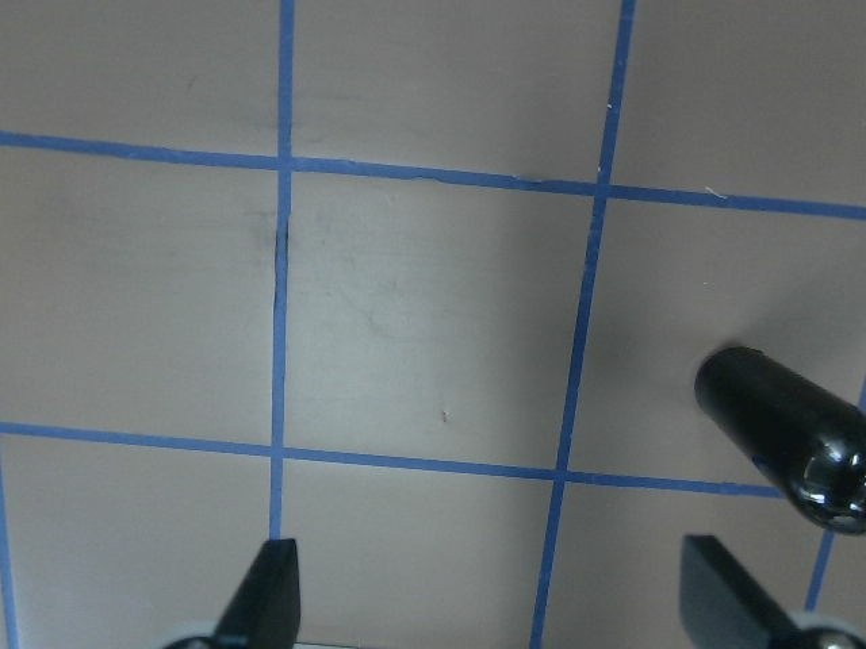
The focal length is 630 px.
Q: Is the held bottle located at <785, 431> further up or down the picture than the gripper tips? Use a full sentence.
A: In the picture, the held bottle located at <785, 431> appears further up.
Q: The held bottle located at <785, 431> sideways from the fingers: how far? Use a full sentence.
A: The side offset from the fingertips to the held bottle located at <785, 431> works out to 7.8 inches to the right.
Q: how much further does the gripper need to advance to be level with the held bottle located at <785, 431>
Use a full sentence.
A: The approach depth from the fingertips to the held bottle located at <785, 431> is about 8.5 inches.
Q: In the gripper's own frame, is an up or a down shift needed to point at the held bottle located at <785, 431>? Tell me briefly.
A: Go down.
